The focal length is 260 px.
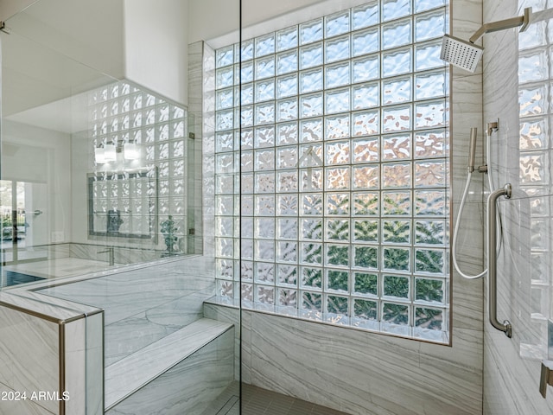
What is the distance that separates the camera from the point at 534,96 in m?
0.72

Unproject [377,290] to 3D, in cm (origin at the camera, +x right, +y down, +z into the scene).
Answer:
(62, 51, 163)

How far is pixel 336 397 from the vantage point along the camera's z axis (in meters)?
1.55

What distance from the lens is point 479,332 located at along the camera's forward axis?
1.31m

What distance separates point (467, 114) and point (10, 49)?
2588mm

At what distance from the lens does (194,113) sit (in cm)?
121

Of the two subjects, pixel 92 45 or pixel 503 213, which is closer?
pixel 503 213

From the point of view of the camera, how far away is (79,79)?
139cm

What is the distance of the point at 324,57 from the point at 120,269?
1749 mm

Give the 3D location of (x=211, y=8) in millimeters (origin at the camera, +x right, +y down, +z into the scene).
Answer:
(-284, -868, 1154)

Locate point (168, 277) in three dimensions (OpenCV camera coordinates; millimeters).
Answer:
(-470, 301, 1148)

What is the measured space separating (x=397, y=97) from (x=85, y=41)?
5.69 ft

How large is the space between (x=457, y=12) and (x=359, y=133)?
0.74m

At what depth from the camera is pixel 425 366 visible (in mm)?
1382

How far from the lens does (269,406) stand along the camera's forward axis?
1.59 m

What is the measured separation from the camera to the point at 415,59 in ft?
5.09

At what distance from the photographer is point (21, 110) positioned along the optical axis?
1464 mm

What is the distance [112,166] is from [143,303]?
704mm

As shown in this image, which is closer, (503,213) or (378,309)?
(503,213)

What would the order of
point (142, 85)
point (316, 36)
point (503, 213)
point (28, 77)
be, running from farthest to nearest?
point (316, 36), point (28, 77), point (142, 85), point (503, 213)

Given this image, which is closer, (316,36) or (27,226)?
(27,226)

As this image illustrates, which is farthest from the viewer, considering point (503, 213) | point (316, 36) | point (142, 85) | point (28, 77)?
point (316, 36)

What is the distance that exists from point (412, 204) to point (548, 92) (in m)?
0.96
